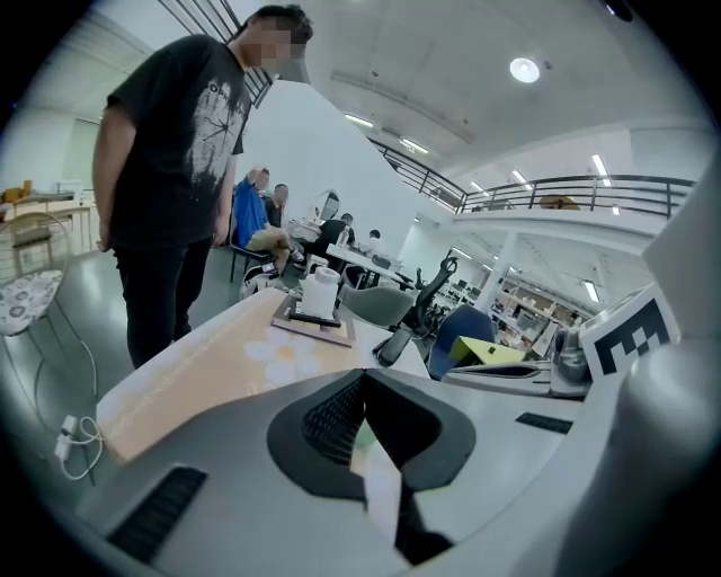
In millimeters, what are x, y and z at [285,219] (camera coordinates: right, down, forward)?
(-1350, -1214, 2756)

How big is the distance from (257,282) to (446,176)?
560.8 centimetres

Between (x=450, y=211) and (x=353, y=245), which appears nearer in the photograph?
(x=353, y=245)

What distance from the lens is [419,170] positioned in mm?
4179

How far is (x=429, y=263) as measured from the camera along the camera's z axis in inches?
208.63

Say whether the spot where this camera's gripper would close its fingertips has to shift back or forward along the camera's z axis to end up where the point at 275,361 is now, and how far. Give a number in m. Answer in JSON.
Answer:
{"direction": "forward", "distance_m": 0.210}

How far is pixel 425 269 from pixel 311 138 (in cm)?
471.2

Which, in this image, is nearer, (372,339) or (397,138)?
(372,339)

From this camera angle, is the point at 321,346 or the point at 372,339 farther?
the point at 372,339

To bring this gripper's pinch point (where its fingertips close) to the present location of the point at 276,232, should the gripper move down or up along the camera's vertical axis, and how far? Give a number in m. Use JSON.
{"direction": "up", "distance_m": 0.576}

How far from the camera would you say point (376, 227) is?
10.437 feet

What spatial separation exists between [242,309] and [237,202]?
4.868 ft

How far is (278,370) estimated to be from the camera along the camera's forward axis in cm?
30.3

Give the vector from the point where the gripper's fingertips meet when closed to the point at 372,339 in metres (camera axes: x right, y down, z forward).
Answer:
(0.028, 0.122, 0.440)

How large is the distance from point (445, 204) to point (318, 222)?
12.917ft

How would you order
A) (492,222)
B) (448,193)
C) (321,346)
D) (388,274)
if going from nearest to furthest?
(321,346) < (388,274) < (492,222) < (448,193)

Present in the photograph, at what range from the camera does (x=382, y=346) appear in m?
0.507

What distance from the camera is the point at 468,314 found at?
3.584 feet

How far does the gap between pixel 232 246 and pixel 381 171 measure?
9.228ft

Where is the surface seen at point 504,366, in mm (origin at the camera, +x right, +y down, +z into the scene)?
(160, 90, 148)

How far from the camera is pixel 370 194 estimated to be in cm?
295.1

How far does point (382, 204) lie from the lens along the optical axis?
3.055m

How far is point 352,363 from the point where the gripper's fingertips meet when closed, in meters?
0.332

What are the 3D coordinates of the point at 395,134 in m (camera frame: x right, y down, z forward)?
(0.953, -4.234, 3.718)

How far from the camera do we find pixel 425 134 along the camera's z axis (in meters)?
3.412

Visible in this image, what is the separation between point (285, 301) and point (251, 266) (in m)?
1.850

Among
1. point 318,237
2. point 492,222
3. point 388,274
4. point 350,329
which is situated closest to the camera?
point 350,329
